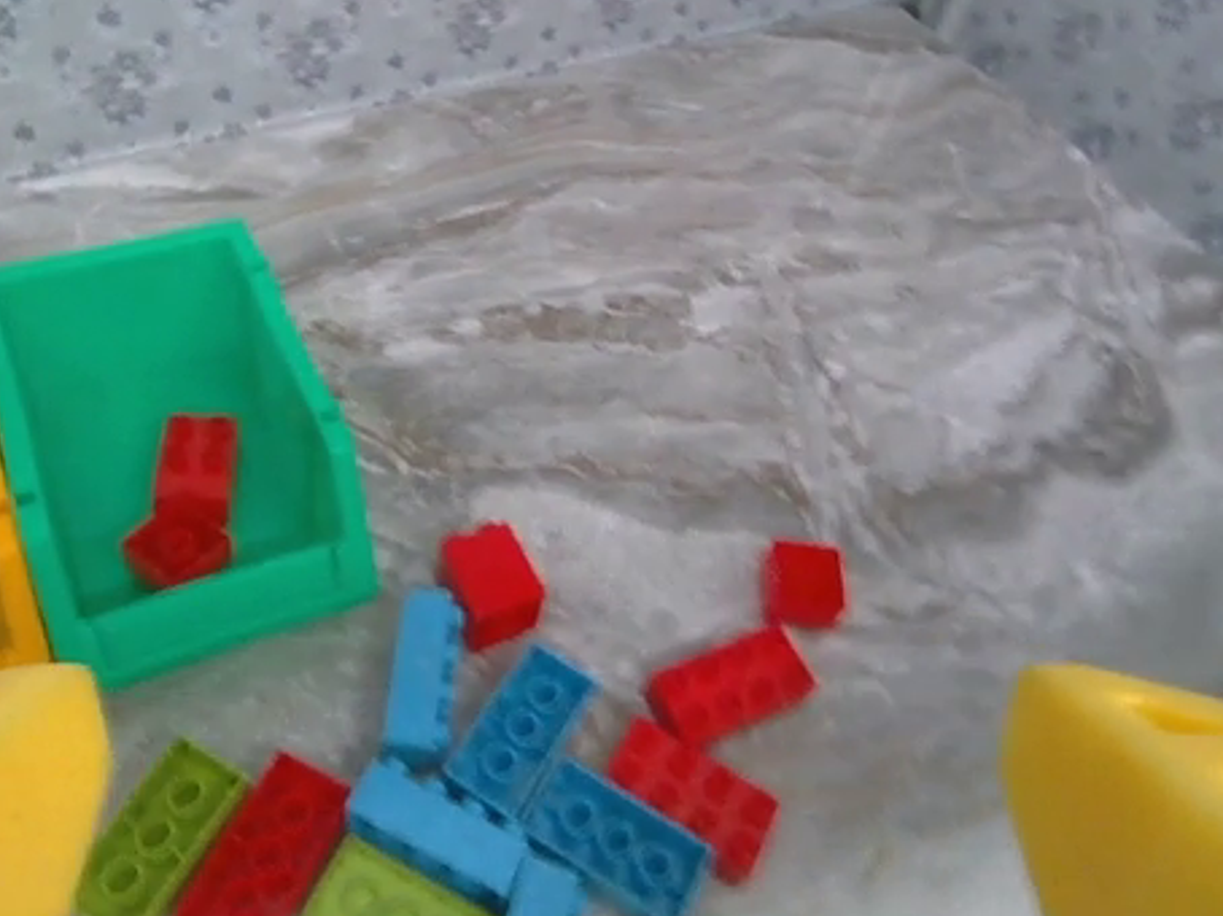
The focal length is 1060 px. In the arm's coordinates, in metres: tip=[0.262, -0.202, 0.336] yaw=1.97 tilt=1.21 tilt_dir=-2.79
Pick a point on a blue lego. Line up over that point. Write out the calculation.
Blue lego: pixel (542, 911)
Spot straight below the gripper: below the image
Error right in the image ~ 0.037 m
Error up in the image ~ 0.062 m
Image right, in the arm's axes = (cos(yaw), sin(yaw)) = (cos(1.97), sin(1.97)) = (-0.389, 0.921)
Image up, in the arm's axes = (-sin(yaw), cos(yaw)) = (-0.921, -0.389)
Move = error right * image right + error up * image up = 0.037 * (-0.389, 0.921) + 0.062 * (-0.921, -0.389) = (-0.071, 0.010) m
New position = tip + move = (0.262, -0.202) + (-0.071, 0.010) = (0.191, -0.192) m
Length of the move = sqrt((-0.071)**2 + 0.010**2) = 0.072 m
Lined up to begin with (within 0.02 m)? 0.072 >= 0.02, so no
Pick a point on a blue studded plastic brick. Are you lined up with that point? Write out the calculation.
Blue studded plastic brick: pixel (634, 858)
Spot straight below the gripper: below the image
Error right in the image ~ 0.072 m
Error up in the image ~ 0.086 m
Image right, in the arm's axes = (cos(yaw), sin(yaw)) = (cos(1.97), sin(1.97)) = (-0.389, 0.921)
Image up, in the arm's axes = (-sin(yaw), cos(yaw)) = (-0.921, -0.389)
Move = error right * image right + error up * image up = 0.072 * (-0.389, 0.921) + 0.086 * (-0.921, -0.389) = (-0.107, 0.033) m
New position = tip + move = (0.262, -0.202) + (-0.107, 0.033) = (0.155, -0.169) m
Length of the move = sqrt((-0.107)**2 + 0.033**2) = 0.112 m
Lined up (within 0.02 m)? 0.112 >= 0.02, so no
